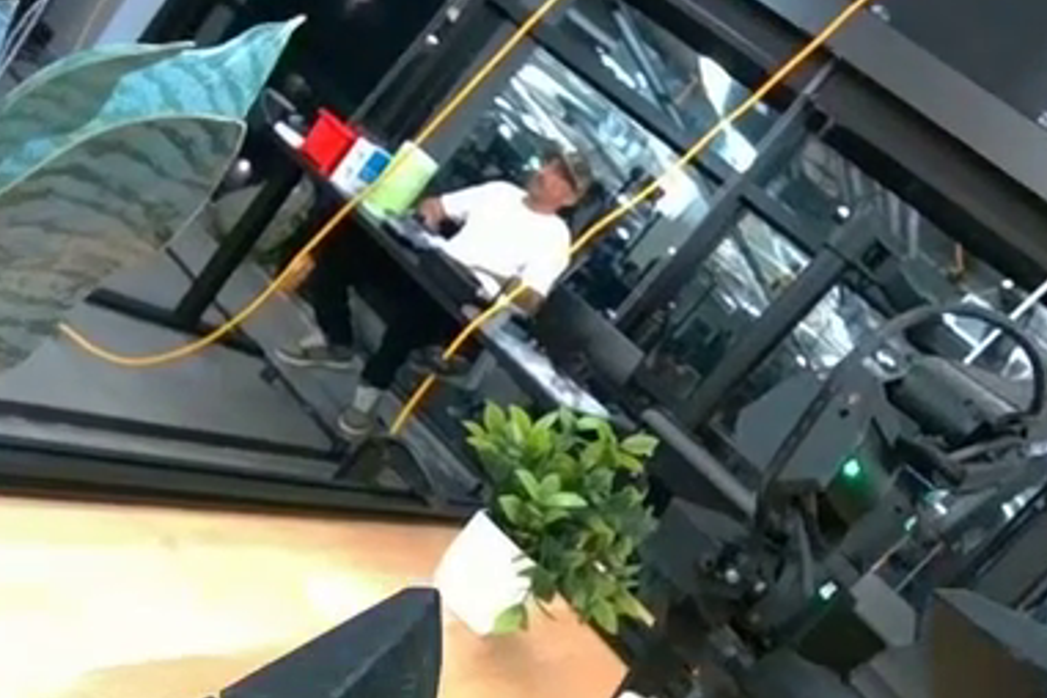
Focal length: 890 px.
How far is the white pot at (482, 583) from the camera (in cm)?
63.1
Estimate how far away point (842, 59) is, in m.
3.424
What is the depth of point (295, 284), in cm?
392.4
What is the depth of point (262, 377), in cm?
354.6
